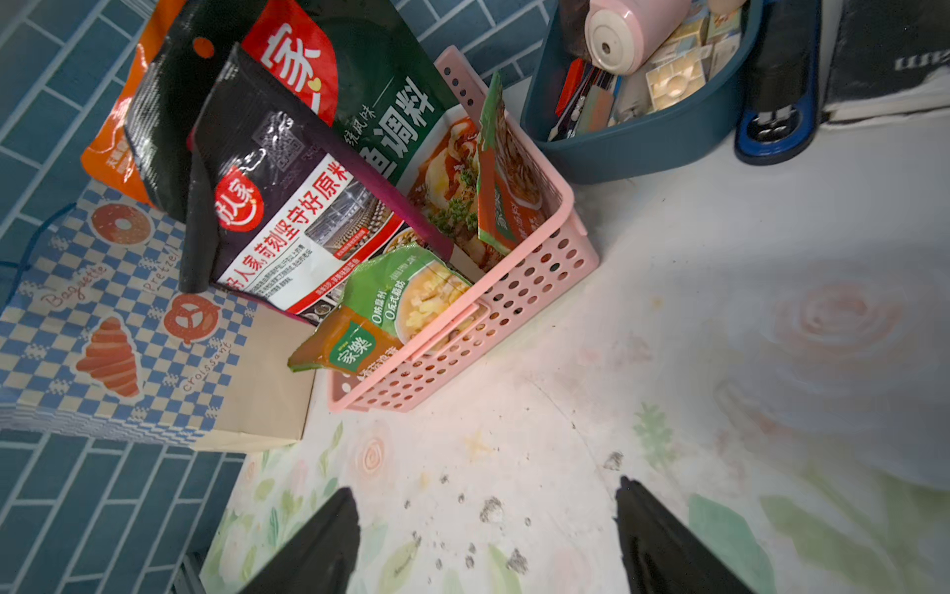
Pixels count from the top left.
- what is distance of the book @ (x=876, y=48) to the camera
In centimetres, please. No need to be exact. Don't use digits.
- Nineteen centimetres
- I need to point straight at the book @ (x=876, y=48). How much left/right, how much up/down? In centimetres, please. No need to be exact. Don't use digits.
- Right by twenty-two centimetres, up by thirteen centimetres
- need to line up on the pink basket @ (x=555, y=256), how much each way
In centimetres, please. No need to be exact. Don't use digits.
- Right by five centimetres, up by one centimetre
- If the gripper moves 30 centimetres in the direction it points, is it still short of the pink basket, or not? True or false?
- False
